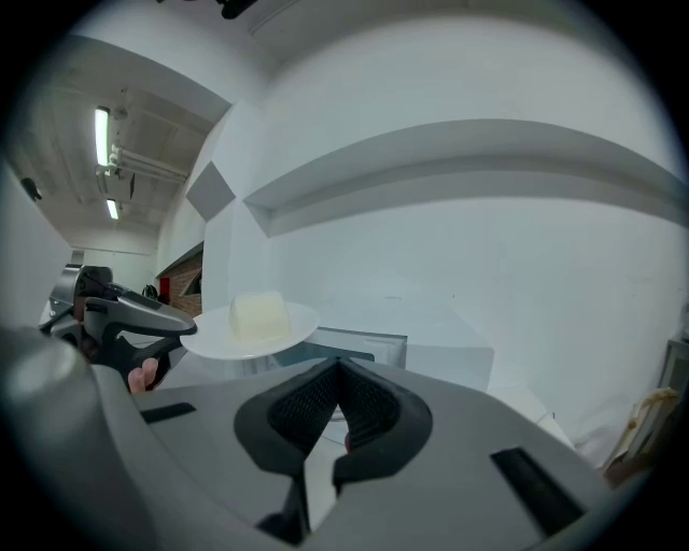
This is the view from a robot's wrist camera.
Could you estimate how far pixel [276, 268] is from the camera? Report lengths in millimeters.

712 millimeters

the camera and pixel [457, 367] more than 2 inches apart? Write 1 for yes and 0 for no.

1

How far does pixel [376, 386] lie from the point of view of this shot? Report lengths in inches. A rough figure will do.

3 inches

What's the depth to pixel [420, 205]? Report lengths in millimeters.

446 millimeters

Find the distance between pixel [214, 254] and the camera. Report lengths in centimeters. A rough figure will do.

69 centimeters

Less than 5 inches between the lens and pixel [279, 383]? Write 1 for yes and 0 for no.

1

